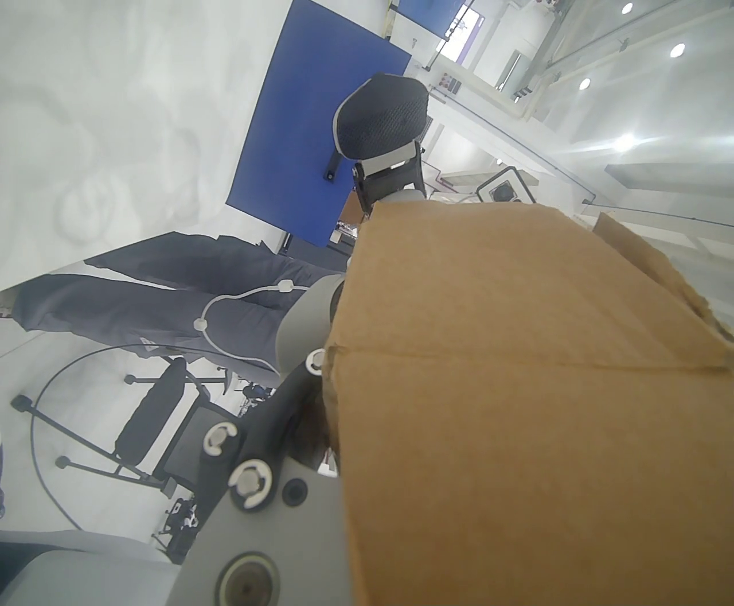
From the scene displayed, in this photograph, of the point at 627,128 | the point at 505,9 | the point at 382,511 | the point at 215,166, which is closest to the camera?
the point at 382,511

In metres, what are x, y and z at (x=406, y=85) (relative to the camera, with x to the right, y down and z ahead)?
(0.029, -0.123, 0.151)

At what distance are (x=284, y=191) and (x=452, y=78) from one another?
6.34 m

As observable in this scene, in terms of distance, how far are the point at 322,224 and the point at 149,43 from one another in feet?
1.38

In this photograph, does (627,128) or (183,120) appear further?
(627,128)

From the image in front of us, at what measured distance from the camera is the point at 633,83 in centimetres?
362.3

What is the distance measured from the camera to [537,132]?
16.815 feet

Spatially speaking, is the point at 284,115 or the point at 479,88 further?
the point at 479,88

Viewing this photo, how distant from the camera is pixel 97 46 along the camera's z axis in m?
0.16

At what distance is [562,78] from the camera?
4.70m

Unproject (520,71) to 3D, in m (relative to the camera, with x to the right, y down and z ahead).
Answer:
(3.231, -4.560, 5.075)

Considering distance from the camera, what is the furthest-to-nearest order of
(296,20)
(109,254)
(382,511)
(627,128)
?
(627,128) > (109,254) > (296,20) > (382,511)

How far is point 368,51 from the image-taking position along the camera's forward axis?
0.48 meters

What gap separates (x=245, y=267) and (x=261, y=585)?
2.912ft

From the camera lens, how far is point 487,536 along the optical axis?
0.05 metres

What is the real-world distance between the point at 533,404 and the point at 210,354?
84.1cm

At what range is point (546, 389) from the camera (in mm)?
68

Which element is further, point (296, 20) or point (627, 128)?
point (627, 128)

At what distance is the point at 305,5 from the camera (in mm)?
446

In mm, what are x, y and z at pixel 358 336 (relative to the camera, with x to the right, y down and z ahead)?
(1, 9, 75)

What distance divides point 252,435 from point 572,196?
24.146ft

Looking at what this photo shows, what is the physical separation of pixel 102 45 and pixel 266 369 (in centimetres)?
70.4

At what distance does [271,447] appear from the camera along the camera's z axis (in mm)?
68
